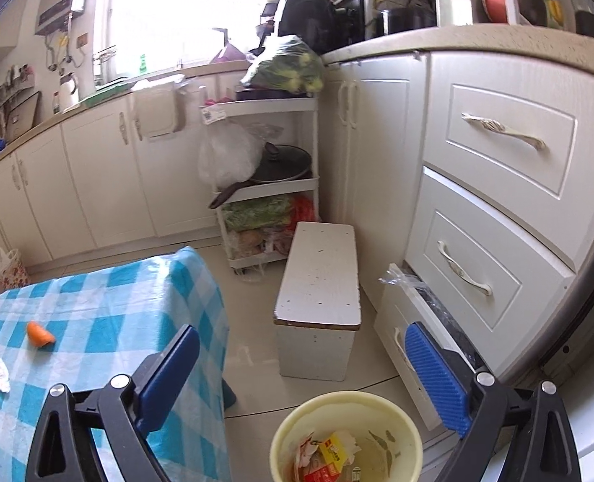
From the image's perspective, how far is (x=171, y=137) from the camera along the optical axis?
0.864 m

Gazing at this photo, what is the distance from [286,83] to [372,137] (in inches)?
11.03

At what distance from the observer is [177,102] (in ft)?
2.394

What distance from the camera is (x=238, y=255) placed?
37.03 inches

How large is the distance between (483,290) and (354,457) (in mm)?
378

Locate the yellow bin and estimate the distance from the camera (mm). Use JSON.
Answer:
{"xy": [345, 395], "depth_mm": 346}

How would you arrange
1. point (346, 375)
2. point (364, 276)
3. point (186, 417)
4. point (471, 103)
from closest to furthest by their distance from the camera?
point (186, 417) → point (471, 103) → point (346, 375) → point (364, 276)

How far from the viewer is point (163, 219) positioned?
1046 mm

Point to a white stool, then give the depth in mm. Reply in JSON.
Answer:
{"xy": [320, 281], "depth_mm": 561}

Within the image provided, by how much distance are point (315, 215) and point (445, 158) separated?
617 mm

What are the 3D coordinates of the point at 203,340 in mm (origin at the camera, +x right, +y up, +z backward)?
(-161, -169, -398)

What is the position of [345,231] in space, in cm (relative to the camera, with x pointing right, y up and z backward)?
(13.8, 2.7, -73.3)

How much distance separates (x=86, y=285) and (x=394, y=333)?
62.2 centimetres

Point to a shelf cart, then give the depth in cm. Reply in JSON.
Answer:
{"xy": [271, 188], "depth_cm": 83.5}

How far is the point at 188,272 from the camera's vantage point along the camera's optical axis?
1.229ft

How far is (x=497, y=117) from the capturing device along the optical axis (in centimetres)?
23.0

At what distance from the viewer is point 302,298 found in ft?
1.709

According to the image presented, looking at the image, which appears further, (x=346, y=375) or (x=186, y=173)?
(x=186, y=173)

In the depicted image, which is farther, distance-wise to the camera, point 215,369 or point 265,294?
point 265,294

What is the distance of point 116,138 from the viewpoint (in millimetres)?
802

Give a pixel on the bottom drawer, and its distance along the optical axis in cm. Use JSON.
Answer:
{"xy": [408, 306], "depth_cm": 47.5}
